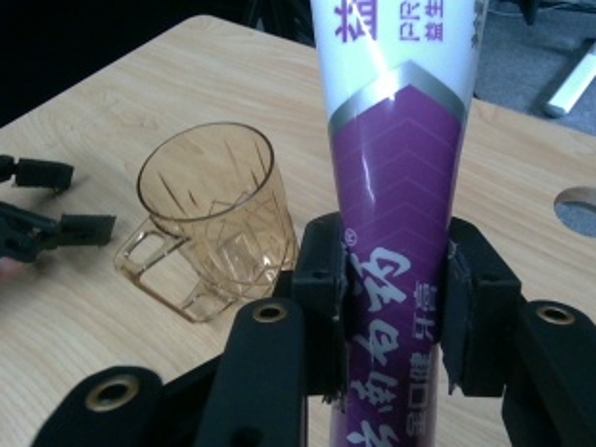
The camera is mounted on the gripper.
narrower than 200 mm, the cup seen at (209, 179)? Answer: Yes.
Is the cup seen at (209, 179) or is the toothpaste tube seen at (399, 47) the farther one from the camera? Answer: The cup.
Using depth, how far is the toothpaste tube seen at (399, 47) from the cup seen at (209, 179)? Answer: 23.5 cm.
